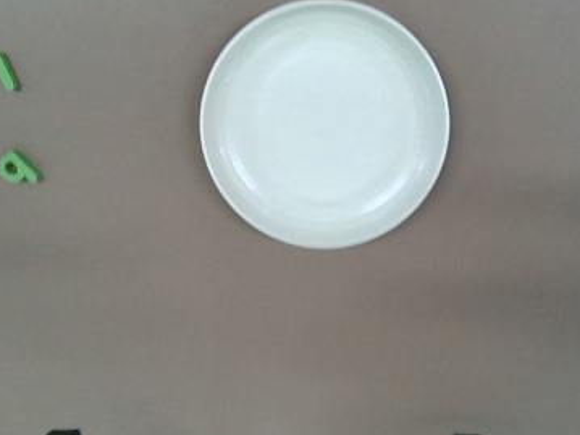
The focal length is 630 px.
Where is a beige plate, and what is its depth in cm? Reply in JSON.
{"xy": [323, 122], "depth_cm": 51.4}
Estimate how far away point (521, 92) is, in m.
0.502
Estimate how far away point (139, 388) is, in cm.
59.5
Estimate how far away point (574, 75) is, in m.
0.496
